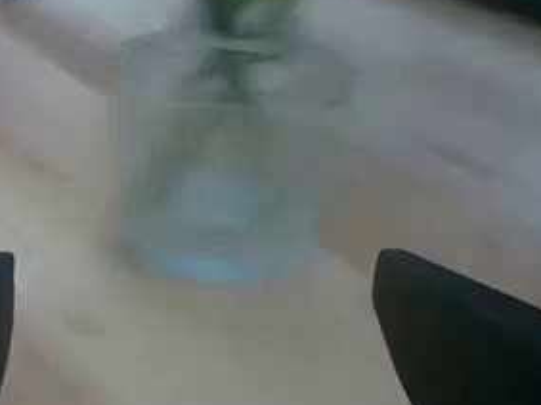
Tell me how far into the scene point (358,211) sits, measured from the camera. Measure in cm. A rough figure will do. 24 cm
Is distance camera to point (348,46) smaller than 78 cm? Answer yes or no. yes
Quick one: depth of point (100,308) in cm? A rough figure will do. 18 cm
